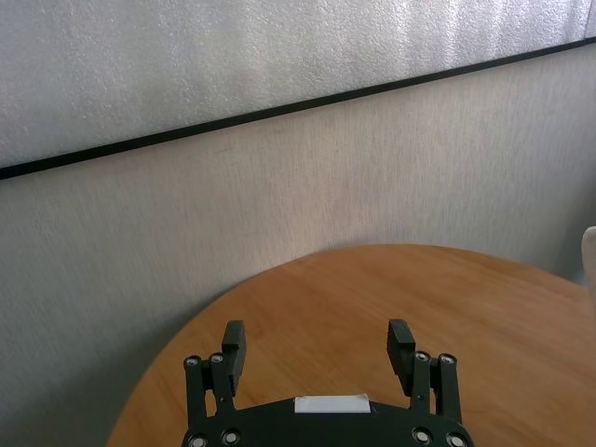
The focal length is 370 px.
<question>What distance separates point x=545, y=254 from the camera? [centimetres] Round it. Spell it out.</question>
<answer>ninety-five centimetres</answer>
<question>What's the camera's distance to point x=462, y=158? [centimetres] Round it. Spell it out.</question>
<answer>sixty-seven centimetres</answer>
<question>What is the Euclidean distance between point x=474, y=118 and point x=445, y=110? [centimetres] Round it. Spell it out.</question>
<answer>eight centimetres</answer>
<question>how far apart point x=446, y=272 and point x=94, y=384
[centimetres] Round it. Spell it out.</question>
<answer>fifty-four centimetres</answer>
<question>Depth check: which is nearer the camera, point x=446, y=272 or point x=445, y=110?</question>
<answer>point x=446, y=272</answer>
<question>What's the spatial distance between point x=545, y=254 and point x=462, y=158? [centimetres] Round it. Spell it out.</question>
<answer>forty-eight centimetres</answer>
